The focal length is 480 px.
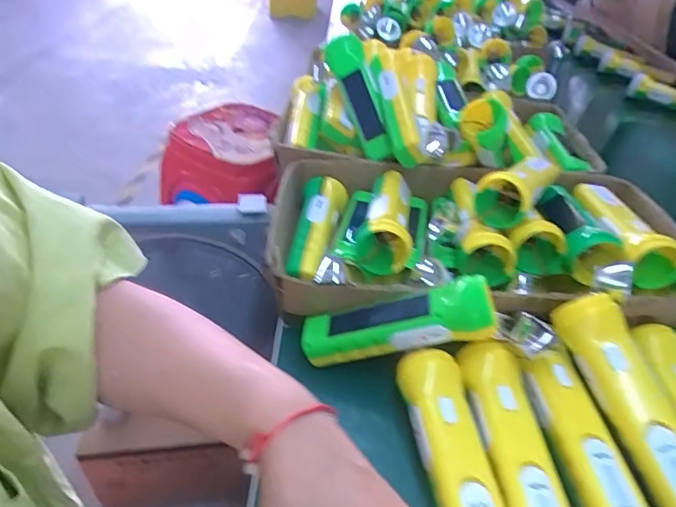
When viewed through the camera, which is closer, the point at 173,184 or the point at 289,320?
the point at 289,320

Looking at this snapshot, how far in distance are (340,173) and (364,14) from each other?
574 millimetres

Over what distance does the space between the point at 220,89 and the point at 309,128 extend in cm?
226.1

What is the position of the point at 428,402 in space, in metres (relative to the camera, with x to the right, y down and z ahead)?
(0.069, 0.113, 0.367)

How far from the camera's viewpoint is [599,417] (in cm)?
37.5

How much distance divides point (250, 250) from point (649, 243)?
51.0 cm

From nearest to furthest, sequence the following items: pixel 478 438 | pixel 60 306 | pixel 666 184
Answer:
1. pixel 60 306
2. pixel 478 438
3. pixel 666 184

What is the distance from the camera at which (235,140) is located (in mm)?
1225

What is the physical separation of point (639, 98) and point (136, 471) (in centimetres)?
129.0

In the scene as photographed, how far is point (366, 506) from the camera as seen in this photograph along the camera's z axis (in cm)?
21.9

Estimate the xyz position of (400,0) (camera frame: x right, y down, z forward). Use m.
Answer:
(0.141, -0.574, 1.097)

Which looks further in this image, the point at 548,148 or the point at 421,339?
the point at 548,148

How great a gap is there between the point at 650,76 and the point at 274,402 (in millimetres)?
1263

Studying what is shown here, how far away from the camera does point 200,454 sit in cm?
90.0

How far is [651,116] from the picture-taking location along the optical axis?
108.1 cm

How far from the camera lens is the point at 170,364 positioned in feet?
0.91

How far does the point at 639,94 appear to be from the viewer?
3.487 feet

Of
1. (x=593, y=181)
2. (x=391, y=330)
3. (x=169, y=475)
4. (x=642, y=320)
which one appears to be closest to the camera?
(x=391, y=330)

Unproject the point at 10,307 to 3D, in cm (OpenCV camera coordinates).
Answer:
(-16.8, 2.8, 24.9)

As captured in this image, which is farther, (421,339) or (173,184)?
(173,184)

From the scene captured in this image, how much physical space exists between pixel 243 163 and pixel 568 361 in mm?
910

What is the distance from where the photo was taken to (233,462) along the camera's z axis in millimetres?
897

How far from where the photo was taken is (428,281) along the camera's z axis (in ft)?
1.51
